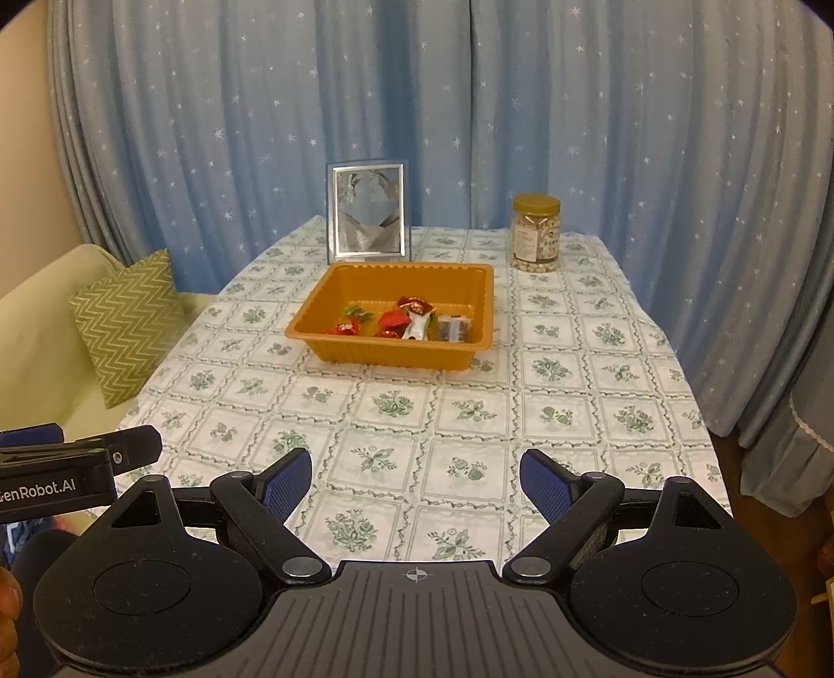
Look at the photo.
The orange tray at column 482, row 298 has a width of 277mm.
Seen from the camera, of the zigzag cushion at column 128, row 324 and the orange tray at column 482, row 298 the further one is the zigzag cushion.
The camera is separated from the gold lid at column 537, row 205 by 660mm.
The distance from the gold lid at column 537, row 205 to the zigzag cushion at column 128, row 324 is 1135mm.
